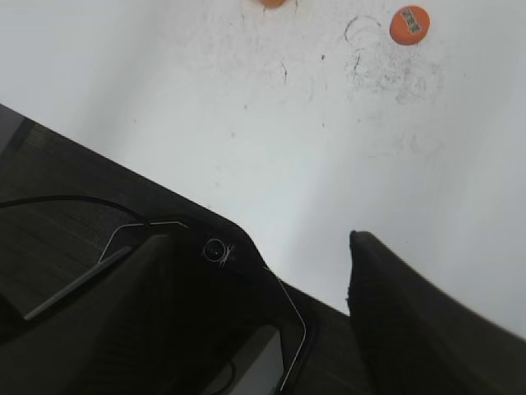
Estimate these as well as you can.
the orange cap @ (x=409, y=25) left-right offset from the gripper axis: 0.12 metres to the right.
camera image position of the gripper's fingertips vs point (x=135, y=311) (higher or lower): Higher.
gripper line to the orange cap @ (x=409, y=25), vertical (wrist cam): 0.05 metres up.
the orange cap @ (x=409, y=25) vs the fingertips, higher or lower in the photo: Higher.
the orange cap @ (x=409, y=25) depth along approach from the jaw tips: 0.23 metres.
